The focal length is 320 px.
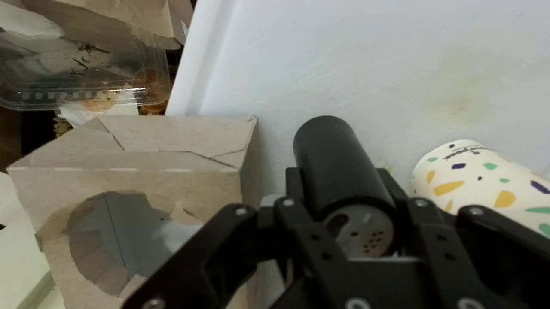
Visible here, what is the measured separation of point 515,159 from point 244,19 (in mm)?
212

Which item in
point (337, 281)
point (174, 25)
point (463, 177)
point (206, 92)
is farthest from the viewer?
point (174, 25)

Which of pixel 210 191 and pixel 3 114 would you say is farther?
pixel 3 114

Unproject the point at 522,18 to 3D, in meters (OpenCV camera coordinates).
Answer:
(0.143, -0.080, 0.184)

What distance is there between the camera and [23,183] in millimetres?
149

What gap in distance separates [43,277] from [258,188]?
13.77 inches

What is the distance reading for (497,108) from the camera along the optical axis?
0.209 meters

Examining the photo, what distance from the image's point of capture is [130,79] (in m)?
0.440

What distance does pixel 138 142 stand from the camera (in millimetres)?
174

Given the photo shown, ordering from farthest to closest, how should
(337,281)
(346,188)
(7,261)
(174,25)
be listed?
(7,261) > (174,25) > (346,188) > (337,281)

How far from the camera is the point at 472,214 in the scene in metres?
0.117

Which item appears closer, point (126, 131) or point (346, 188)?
point (346, 188)

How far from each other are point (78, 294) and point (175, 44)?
317 mm

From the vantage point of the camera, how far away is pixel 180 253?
96 mm

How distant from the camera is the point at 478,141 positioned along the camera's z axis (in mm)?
220

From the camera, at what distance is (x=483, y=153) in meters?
0.196

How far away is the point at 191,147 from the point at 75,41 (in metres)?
0.317

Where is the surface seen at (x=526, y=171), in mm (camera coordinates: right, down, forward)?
(137, 9, 173)

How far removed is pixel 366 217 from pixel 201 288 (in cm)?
7.2

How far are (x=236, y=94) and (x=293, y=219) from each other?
11.6 cm

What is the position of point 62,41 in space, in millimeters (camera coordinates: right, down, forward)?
(-256, -136, 375)

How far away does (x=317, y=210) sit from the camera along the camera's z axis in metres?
0.128

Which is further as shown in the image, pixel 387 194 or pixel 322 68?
pixel 322 68
